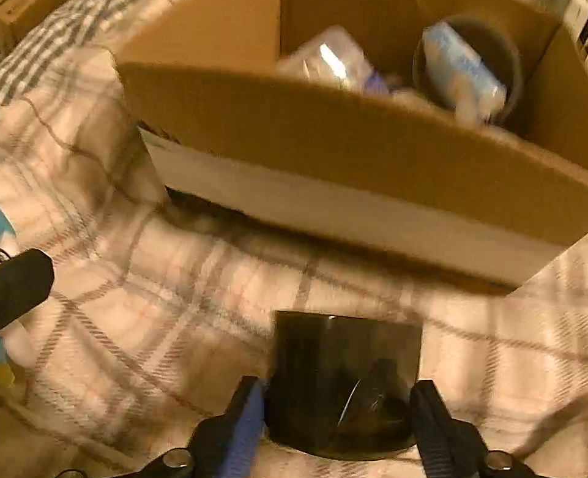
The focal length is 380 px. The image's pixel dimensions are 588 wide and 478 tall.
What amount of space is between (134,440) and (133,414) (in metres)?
0.012

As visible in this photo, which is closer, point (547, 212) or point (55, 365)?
point (547, 212)

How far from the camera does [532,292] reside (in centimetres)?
18.7

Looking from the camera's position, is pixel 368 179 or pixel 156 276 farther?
pixel 156 276

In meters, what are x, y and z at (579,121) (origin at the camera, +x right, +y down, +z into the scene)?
(0.148, -0.070, 0.153)

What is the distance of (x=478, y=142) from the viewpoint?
4.39 inches

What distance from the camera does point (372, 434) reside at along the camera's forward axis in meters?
0.095

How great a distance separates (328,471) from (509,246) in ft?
0.428

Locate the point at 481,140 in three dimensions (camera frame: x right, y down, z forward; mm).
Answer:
(60, -34, 110)

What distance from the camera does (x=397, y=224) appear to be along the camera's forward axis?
0.162 m

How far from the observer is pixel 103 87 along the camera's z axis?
9.14 inches

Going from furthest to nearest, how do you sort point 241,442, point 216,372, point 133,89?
point 216,372 → point 133,89 → point 241,442

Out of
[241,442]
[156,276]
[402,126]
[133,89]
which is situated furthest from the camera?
[156,276]

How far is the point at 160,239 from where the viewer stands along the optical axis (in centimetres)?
20.1

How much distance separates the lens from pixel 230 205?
0.626ft

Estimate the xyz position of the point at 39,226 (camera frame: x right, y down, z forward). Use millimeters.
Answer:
(-144, -12, 178)

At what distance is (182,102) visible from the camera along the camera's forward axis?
139 millimetres

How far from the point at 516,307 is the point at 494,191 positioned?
9.4cm

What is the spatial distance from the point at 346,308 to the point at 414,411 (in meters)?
0.088

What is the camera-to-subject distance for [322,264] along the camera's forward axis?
196 millimetres

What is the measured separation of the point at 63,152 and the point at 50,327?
0.127 m

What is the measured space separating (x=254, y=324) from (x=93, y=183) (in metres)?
0.139

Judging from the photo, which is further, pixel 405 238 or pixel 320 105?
pixel 405 238
